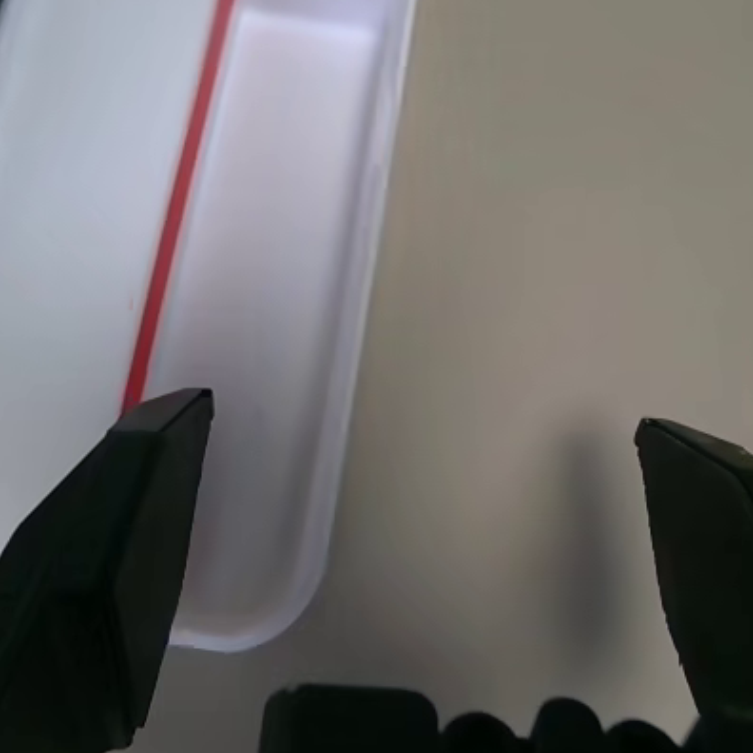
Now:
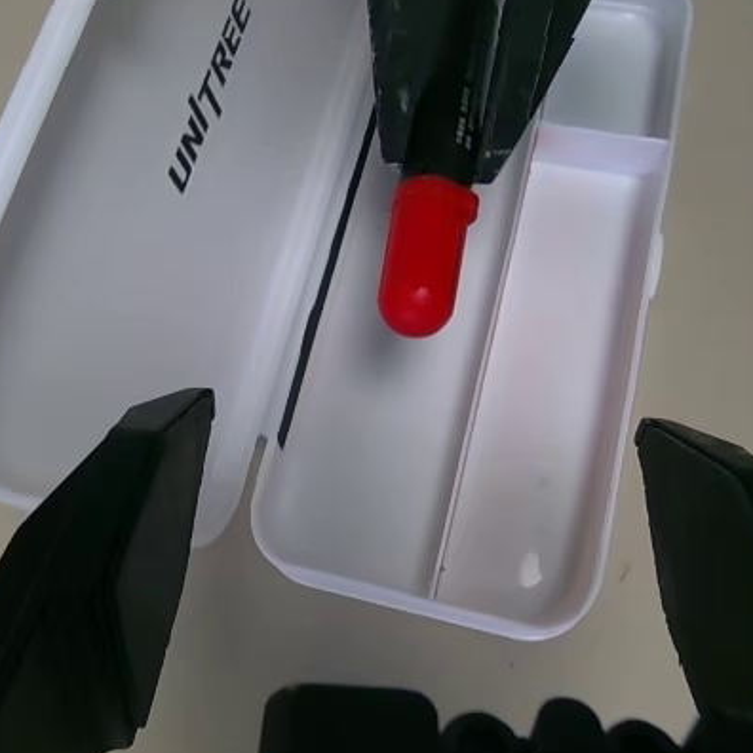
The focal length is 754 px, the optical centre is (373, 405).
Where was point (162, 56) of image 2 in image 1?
out of view
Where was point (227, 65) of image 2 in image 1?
out of view
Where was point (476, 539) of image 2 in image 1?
hidden
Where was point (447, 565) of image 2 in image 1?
out of view
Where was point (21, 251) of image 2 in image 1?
out of view
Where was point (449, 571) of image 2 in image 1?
out of view
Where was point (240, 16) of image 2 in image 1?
out of view
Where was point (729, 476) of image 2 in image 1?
on the gripper
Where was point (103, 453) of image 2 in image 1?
on the gripper
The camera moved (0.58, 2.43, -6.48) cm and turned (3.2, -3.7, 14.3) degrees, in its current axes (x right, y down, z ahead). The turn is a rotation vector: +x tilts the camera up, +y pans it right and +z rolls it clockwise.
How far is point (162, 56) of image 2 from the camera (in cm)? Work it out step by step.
In image 1: out of view, so can't triangulate
Depth by eye ≈ 15.9 cm
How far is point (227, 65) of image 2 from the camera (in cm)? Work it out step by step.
In image 1: out of view, so can't triangulate
Depth by eye ≈ 17.7 cm
